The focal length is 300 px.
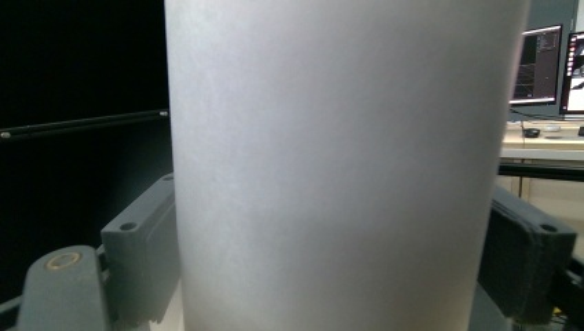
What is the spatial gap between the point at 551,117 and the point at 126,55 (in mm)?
1939

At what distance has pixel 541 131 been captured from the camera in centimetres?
132.9

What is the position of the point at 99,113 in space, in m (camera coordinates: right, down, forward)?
(-0.722, -0.193, 1.120)

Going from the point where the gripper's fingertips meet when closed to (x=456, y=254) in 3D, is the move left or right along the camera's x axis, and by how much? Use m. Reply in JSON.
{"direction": "right", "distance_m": 0.023}

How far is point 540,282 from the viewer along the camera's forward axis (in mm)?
67

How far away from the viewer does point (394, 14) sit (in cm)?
4.5

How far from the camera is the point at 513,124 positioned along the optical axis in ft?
4.977

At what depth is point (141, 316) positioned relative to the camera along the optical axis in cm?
7.0

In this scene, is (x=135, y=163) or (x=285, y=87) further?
(x=135, y=163)

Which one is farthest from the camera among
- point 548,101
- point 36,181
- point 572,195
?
point 548,101

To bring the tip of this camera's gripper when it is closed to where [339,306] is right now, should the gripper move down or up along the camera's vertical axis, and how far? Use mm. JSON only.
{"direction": "down", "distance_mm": 20}

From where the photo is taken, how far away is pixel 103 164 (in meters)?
1.158

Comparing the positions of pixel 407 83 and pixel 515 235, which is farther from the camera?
pixel 515 235

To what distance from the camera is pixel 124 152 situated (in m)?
1.211

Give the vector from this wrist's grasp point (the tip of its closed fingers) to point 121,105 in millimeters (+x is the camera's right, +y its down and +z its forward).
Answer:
(-680, -242, 1067)

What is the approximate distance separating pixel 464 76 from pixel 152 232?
7.1 centimetres

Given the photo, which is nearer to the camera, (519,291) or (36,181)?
(519,291)

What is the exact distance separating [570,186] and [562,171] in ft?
1.508

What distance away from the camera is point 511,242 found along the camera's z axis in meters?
0.071

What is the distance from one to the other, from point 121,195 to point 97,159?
173 millimetres

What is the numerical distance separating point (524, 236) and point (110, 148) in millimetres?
1340

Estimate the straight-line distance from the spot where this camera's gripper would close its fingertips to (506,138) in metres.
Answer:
1.526

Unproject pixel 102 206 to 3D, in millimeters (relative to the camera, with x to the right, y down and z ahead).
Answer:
(-740, 161, 1166)

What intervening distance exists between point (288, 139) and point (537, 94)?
1.814 m

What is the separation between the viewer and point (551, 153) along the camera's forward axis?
3.610 feet

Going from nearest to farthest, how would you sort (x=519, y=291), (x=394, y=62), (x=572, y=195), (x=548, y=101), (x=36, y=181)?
(x=394, y=62)
(x=519, y=291)
(x=36, y=181)
(x=572, y=195)
(x=548, y=101)

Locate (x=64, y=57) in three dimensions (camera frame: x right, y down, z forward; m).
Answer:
(-0.768, -0.364, 1.003)
